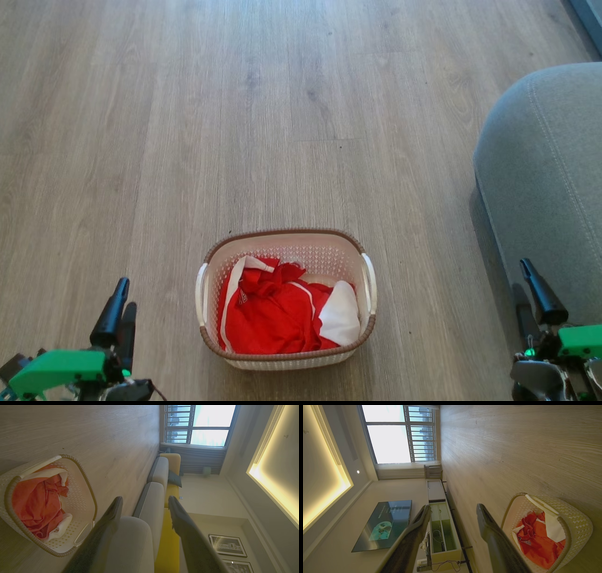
What's the distance to the basket at (576, 519) from the camera position, in m?
0.3 m
I need to know which is nearer the camera, the clothing at (536, 545) or the low cabinet at (441, 526).
the clothing
Say the depth of the spot at pixel (422, 419). Answer in m.
3.5 m
Which is nearer in depth, the spot at pixel (434, 442) or the wall screen at (384, 524)?
the wall screen at (384, 524)
I'd like the distance from the camera to the spot at pixel (357, 540). Answer in m.
1.9 m
What's the camera depth reading for the spot at pixel (443, 425), in m?
2.8 m
